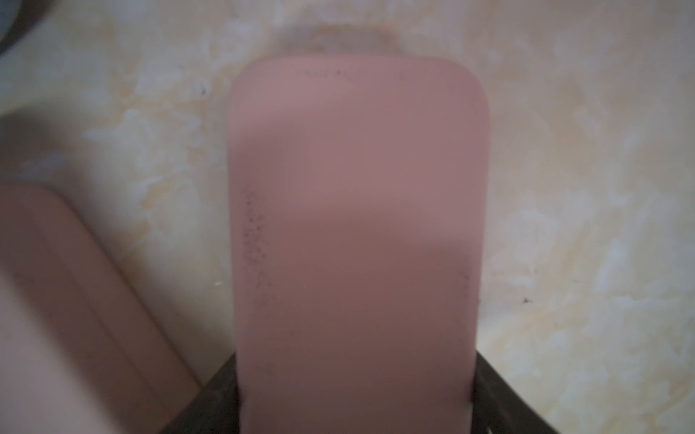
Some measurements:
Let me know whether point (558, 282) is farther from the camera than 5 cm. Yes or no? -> yes
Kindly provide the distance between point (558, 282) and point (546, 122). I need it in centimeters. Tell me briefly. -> Roughly 6.4 cm in a straight line.
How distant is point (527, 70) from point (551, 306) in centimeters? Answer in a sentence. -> My estimate is 9.3 cm.
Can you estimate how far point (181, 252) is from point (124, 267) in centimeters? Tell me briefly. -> About 2.1 cm apart.
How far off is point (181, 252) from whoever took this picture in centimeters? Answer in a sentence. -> It's about 9.1 cm away.
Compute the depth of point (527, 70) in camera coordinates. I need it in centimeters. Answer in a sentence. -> That's 9.3 cm.
